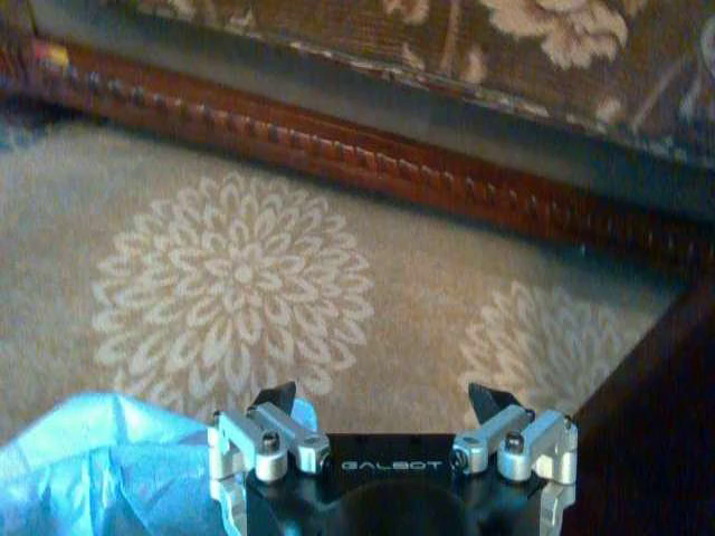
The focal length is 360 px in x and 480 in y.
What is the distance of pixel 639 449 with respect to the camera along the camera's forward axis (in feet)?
1.12

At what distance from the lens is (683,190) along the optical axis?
2.069 ft

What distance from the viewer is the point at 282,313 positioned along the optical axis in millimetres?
595

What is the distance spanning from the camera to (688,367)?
30.0 cm

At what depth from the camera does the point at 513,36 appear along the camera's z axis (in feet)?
1.47

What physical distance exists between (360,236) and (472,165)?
232mm

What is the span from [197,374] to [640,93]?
25.96 inches

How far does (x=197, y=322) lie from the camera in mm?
559

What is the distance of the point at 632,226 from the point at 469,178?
0.32 metres

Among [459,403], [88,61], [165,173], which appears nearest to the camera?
[459,403]

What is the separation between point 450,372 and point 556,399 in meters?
0.18

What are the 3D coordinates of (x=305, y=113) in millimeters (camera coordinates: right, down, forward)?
(-97, -211, 630)

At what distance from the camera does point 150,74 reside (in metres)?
0.62

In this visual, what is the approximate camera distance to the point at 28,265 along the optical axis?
1.844 ft

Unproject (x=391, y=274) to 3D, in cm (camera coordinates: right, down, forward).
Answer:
(5.7, -0.1, 68.4)

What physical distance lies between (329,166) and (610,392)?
49.4 cm

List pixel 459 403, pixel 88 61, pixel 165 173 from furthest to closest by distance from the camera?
pixel 165 173 → pixel 88 61 → pixel 459 403

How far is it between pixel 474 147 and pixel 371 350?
317 mm

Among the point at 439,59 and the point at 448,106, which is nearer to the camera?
the point at 439,59

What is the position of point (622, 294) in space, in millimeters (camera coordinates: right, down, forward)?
(561, 31, 772)

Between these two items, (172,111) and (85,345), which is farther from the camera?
(172,111)

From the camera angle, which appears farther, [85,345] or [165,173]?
[165,173]

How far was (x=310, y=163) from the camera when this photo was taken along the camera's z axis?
670 mm
